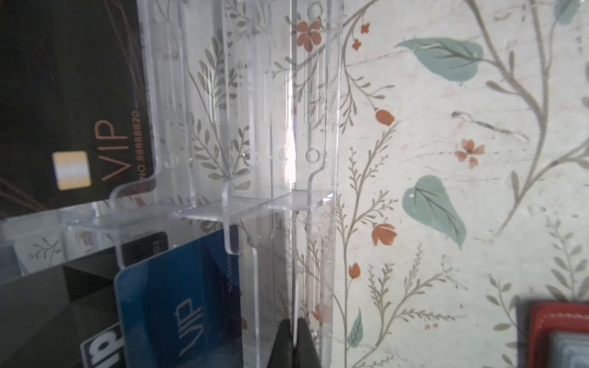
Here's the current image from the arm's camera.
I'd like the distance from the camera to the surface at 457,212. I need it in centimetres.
Approximately 11.4 centimetres.

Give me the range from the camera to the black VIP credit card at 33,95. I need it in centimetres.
Its depth is about 6.8 centimetres.

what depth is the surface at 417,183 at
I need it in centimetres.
Its depth is about 11.8 centimetres.

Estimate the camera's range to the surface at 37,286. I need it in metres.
It's roughly 0.071 metres from the lens.

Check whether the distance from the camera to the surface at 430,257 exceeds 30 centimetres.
no

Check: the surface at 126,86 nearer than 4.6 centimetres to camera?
no

